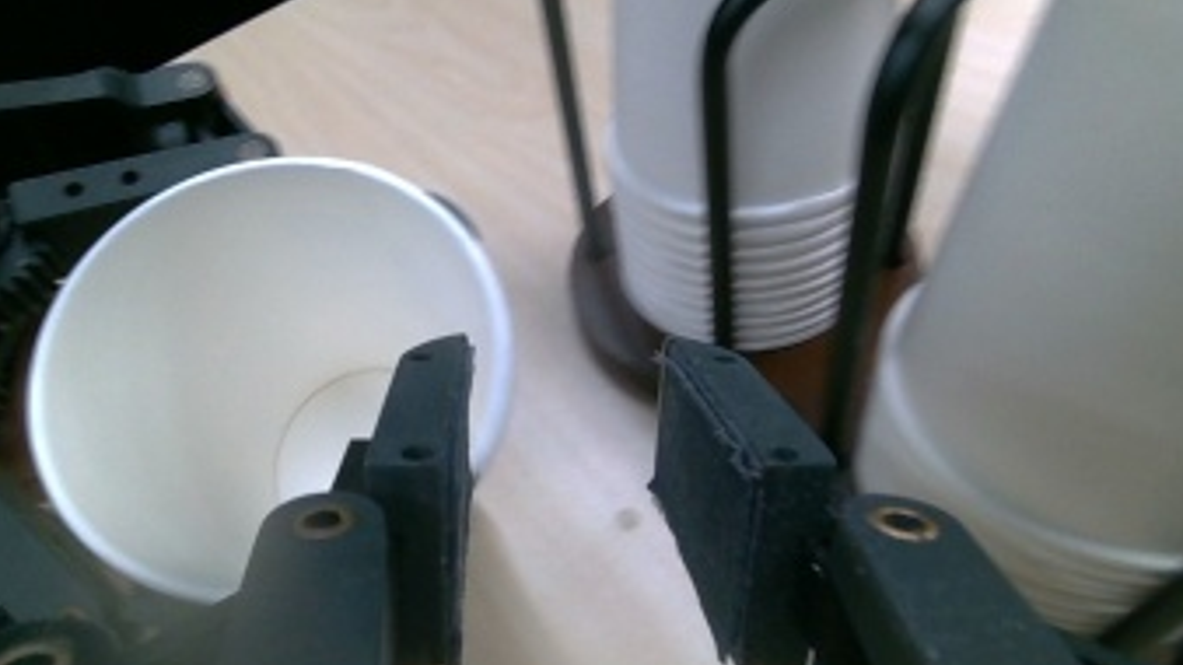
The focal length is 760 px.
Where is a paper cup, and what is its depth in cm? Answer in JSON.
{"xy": [246, 306], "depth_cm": 14.8}
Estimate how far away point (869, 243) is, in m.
0.133
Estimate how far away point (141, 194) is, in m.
0.139
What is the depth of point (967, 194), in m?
0.123
